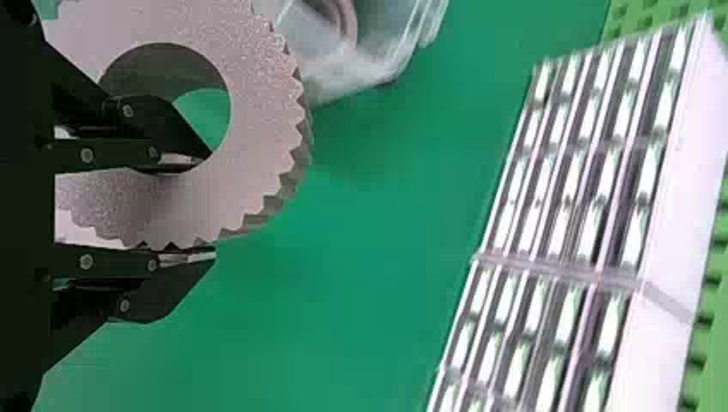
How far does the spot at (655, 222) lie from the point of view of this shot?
38.2 centimeters.
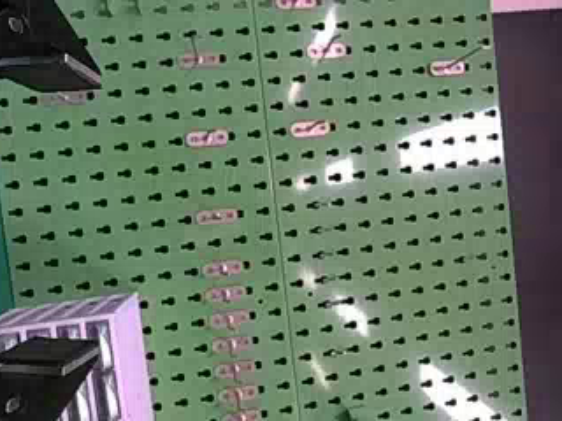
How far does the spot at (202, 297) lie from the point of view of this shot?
72.5 centimeters.
